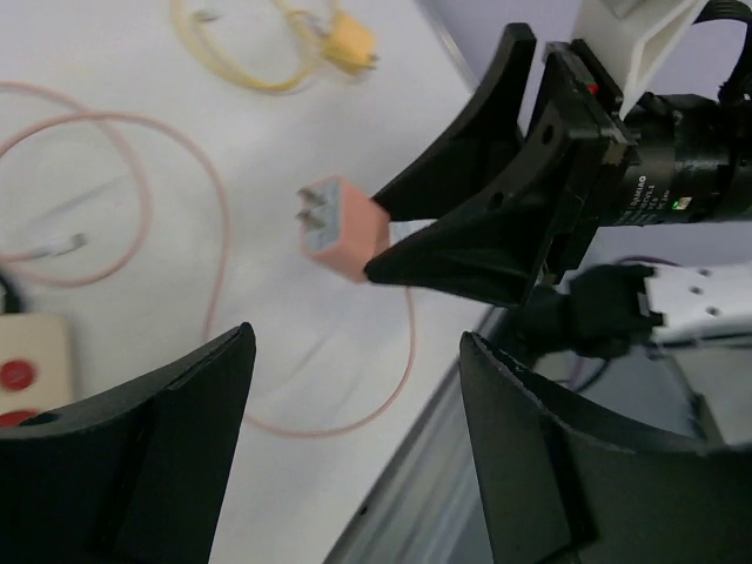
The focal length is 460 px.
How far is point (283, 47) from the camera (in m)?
0.430
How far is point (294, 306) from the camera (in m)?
0.368
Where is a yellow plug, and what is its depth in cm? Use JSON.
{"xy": [348, 46], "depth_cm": 45.1}
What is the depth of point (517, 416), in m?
0.091
